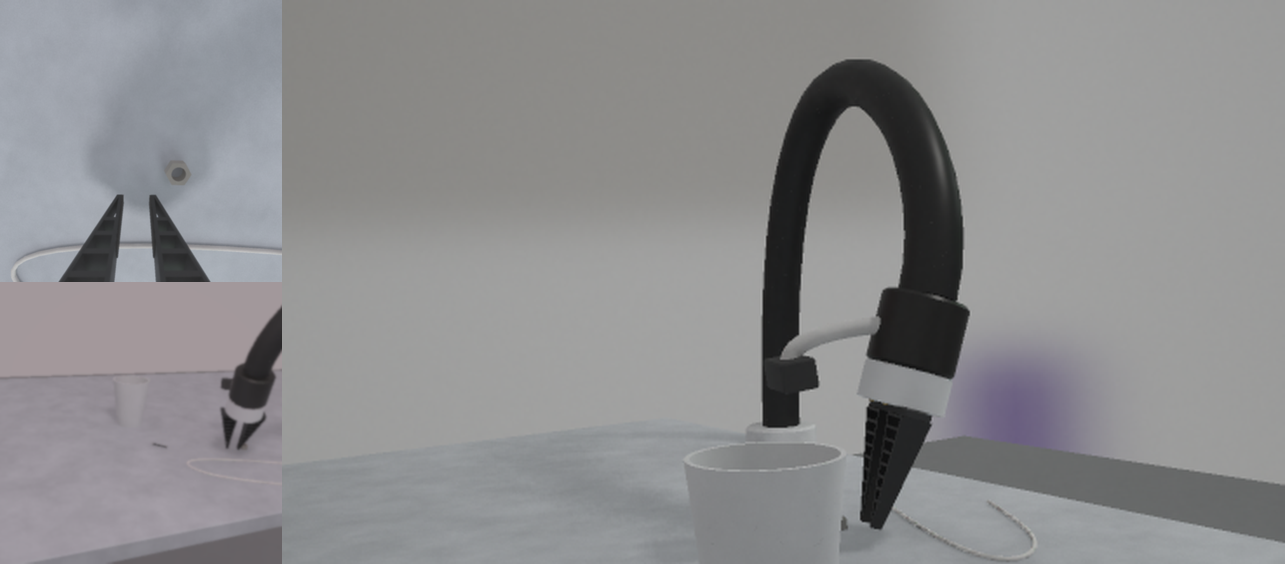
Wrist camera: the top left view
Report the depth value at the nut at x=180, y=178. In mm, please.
Roughly 117 mm from the viewpoint.

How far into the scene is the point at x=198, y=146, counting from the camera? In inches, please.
Maybe 4.7 in.

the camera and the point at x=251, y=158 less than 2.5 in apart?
No.

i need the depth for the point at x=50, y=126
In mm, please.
The depth is 117 mm.

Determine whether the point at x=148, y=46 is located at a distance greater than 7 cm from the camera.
Yes.

